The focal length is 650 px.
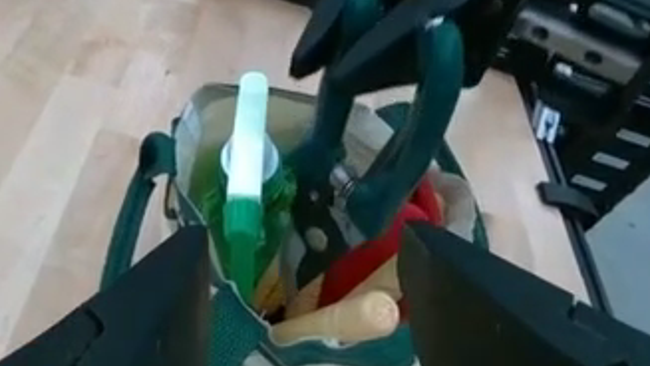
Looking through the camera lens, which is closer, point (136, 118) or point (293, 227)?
point (293, 227)

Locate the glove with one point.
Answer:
(390, 247)

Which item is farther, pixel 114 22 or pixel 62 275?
pixel 114 22

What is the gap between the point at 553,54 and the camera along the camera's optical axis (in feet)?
0.84

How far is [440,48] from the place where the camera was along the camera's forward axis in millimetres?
210

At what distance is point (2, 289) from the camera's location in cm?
36.7

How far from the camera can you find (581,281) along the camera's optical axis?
1.893 feet

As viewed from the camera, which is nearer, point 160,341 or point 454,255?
point 160,341

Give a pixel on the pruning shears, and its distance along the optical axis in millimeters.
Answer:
(438, 94), 212 millimeters

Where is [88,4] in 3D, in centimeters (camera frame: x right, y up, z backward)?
(-22.5, 16.9, -58.0)

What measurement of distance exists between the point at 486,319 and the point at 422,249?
19mm

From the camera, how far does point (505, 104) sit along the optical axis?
73.5cm

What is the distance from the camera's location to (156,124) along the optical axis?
508mm

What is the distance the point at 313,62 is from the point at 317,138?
39 millimetres

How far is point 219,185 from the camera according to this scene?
0.30m

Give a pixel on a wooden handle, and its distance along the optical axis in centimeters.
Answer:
(352, 315), 25.7 centimeters

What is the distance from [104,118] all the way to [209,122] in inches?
8.09

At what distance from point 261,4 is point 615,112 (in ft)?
1.63

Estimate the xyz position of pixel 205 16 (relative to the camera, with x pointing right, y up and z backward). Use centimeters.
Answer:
(-12.1, 16.8, -63.5)

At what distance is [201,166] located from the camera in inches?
12.13
